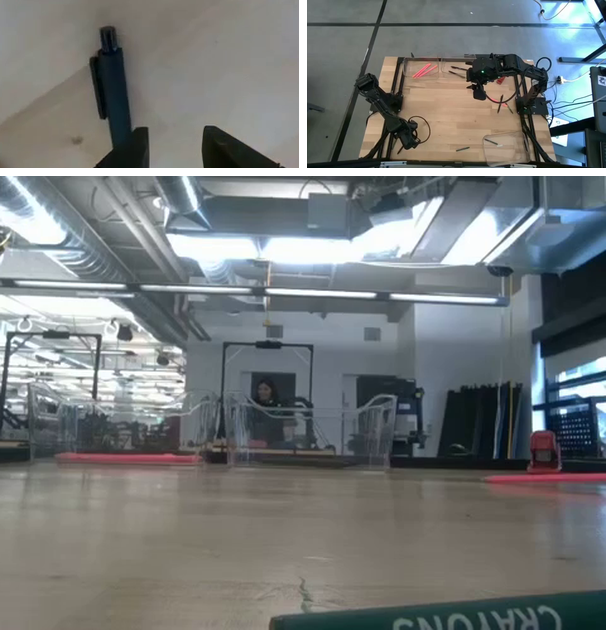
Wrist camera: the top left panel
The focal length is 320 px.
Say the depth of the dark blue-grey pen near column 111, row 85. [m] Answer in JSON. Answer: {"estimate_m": 0.133}
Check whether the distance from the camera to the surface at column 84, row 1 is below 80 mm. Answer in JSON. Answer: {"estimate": false}
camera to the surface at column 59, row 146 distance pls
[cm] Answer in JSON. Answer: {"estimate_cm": 15.1}
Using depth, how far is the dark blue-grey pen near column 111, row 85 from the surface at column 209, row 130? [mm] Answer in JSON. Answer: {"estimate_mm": 51}
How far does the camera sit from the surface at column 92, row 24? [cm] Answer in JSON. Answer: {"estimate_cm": 12.4}
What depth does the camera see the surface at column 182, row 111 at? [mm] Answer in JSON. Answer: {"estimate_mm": 149}
